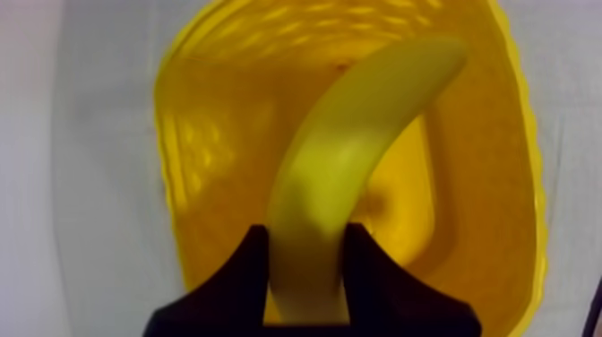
Seen from the camera, the yellow basket at (488, 196) lies at a depth of 0.174 m.
From the camera's viewpoint, the closer of point (477, 196) and point (91, 287) is point (477, 196).
The front-to-back separation from point (178, 107) back to point (556, 171) is 0.035 m.
From where the picture was taken, point (528, 151) is about 0.138 m away.
The actual distance between point (125, 165) and the yellow basket at (488, 196) is close to 0.316 m.
